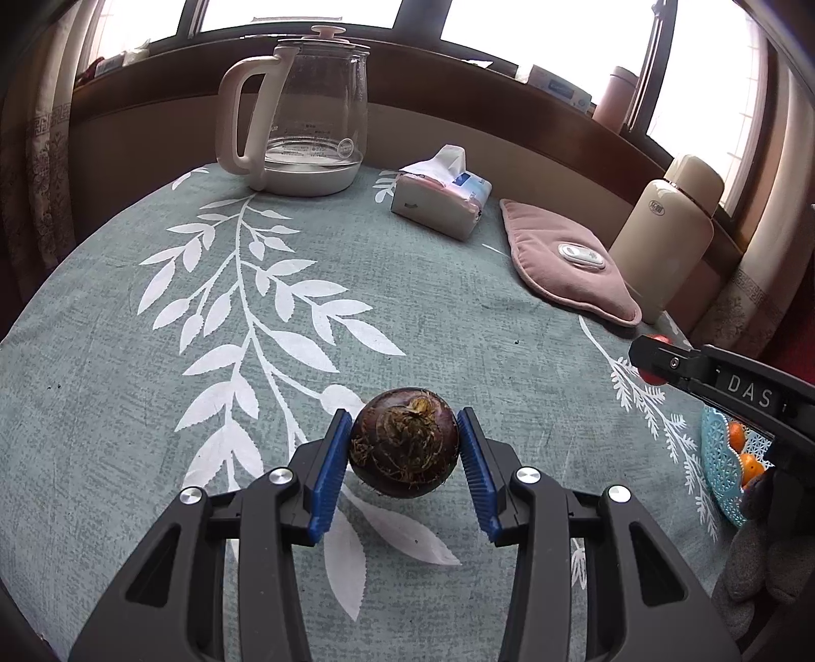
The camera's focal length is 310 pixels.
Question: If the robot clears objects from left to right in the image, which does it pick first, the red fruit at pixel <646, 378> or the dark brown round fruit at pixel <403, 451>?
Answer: the dark brown round fruit

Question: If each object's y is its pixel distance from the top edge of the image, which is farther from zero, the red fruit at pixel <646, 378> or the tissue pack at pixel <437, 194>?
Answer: the red fruit

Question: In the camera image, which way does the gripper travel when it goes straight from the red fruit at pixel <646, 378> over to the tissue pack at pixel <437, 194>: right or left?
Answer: left

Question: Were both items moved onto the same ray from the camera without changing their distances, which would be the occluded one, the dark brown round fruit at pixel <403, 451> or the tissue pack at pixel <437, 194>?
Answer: the tissue pack

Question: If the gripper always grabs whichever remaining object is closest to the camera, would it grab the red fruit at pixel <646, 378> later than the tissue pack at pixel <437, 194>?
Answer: no

